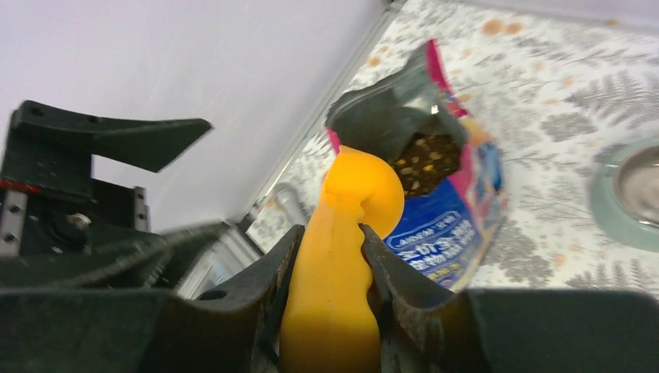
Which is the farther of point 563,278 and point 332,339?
point 563,278

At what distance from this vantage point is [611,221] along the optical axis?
453mm

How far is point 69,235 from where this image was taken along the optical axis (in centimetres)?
22.3

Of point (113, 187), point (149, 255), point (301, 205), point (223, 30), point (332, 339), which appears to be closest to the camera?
point (332, 339)

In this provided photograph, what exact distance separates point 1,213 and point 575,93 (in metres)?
0.72

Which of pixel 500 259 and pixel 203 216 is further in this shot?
pixel 203 216

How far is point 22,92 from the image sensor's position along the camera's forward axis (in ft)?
1.66

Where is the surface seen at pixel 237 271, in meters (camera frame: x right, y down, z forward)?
(-0.227, 0.193, 0.798)

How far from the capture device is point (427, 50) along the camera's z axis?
0.35 m

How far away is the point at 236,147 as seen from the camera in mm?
800

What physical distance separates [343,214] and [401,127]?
0.34 meters

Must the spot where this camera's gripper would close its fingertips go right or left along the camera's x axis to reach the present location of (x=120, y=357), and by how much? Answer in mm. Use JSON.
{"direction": "left", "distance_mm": 18}

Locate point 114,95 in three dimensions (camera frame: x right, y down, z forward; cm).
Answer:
(-38.4, -16.6, 58.6)

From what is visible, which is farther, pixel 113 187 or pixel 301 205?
pixel 301 205

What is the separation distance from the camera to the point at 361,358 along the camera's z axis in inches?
3.09

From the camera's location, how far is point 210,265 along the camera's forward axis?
2.797ft

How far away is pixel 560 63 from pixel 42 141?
2.360 feet

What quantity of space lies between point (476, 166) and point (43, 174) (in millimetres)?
336

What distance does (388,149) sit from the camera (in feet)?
1.64

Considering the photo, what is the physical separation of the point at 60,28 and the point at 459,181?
606mm

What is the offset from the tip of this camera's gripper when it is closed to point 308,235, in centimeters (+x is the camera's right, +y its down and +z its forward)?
(-0.8, -0.2, -2.6)

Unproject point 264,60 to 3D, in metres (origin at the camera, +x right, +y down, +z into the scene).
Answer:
(-0.151, -0.288, 0.741)

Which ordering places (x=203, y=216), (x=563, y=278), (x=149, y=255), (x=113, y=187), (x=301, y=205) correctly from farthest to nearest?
(x=203, y=216) > (x=301, y=205) > (x=563, y=278) > (x=113, y=187) > (x=149, y=255)

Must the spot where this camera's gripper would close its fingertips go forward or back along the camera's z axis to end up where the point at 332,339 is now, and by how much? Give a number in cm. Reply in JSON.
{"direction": "back", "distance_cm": 7.3}

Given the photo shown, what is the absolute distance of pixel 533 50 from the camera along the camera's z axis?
0.61 m

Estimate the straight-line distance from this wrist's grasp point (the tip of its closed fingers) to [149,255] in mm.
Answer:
125

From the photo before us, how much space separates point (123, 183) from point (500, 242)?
2.327 ft
